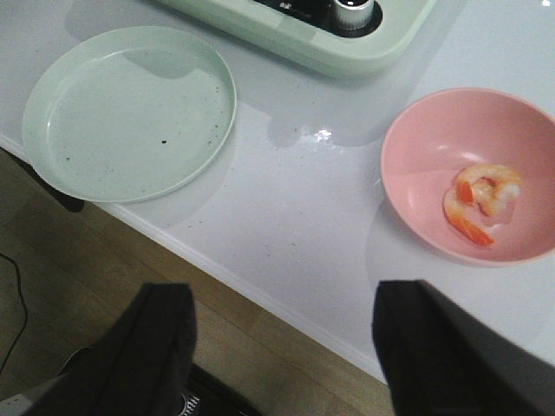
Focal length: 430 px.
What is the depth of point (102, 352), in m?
0.081
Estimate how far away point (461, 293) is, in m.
0.314
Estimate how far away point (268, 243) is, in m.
0.337
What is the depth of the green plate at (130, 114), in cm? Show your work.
Real span ≈ 18.2 cm
Edge pixels: (24, 114), (233, 114)
Apparent span = 233 - 24 = 209 px
Depth = focal length × real span / apparent span = 430 × 18.2 / 209 = 37.4 cm
